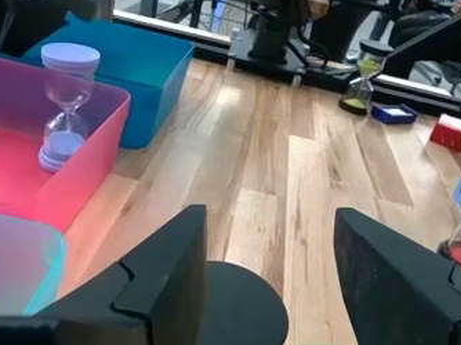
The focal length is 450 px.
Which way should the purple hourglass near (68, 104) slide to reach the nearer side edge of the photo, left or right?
left
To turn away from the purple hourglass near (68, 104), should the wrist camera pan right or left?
right
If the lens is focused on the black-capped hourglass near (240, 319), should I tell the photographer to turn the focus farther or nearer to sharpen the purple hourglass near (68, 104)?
farther
